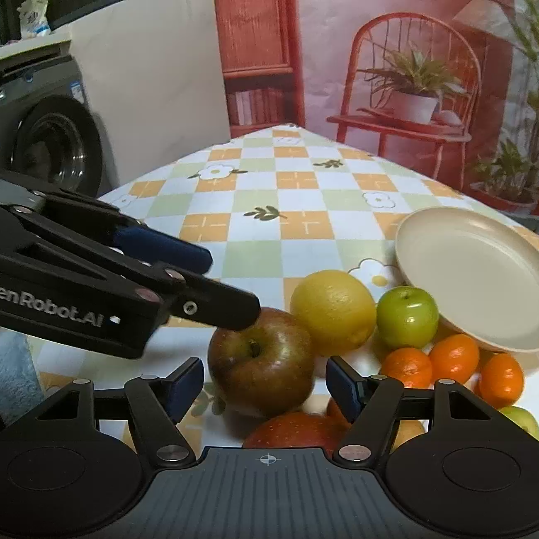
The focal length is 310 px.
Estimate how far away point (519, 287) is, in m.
0.237
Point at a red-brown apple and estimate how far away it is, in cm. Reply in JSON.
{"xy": [261, 360], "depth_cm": 13.6}
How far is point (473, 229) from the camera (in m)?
0.293
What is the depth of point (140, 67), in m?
0.891
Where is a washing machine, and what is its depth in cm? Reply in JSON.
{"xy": [46, 137], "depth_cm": 86.3}
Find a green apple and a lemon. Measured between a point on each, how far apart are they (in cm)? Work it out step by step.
Green apple: pixel (407, 317), depth ≈ 18.4 cm
Lemon: pixel (332, 311), depth ≈ 18.4 cm
Offset across the image ≈ 5.1 cm
Depth offset = 18.4 - 18.4 = 0.0 cm
Distance = √(offset across the image² + depth offset²) = √(5.1² + 0.0²) = 5.1 cm
